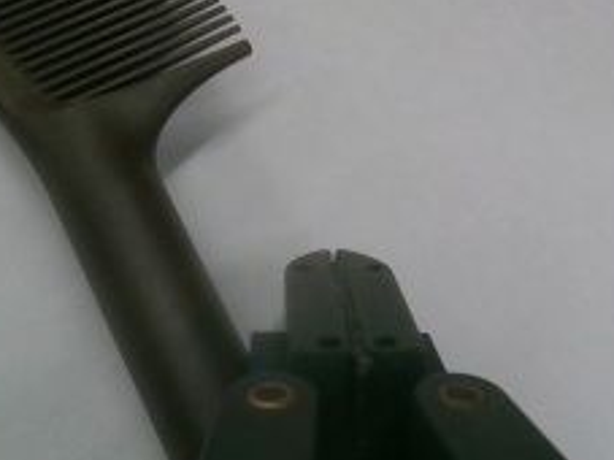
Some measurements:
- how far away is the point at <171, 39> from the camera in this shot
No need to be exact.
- 4 inches
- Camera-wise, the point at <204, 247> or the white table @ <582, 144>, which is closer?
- The point at <204, 247>
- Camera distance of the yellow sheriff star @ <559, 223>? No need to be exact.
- I'd need a view that shows the yellow sheriff star, and this one doesn't.
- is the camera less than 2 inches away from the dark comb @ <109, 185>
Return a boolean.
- False
